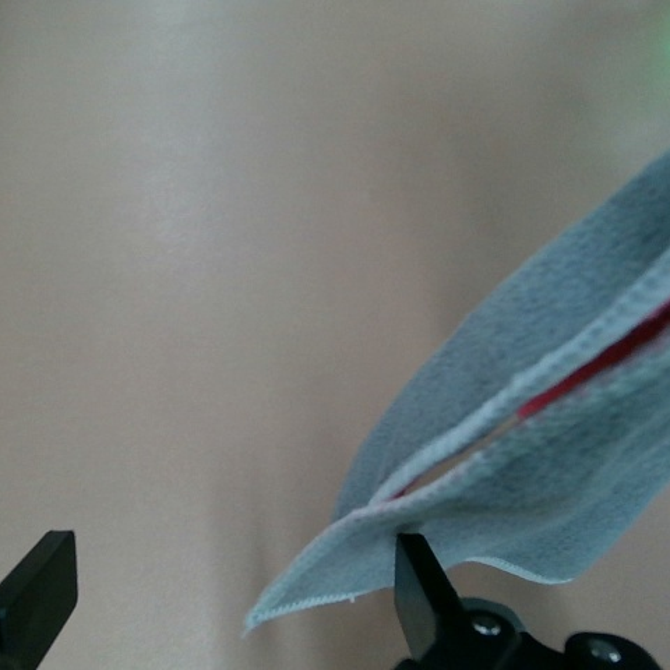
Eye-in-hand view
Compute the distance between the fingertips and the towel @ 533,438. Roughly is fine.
I'd put it at 4 in.
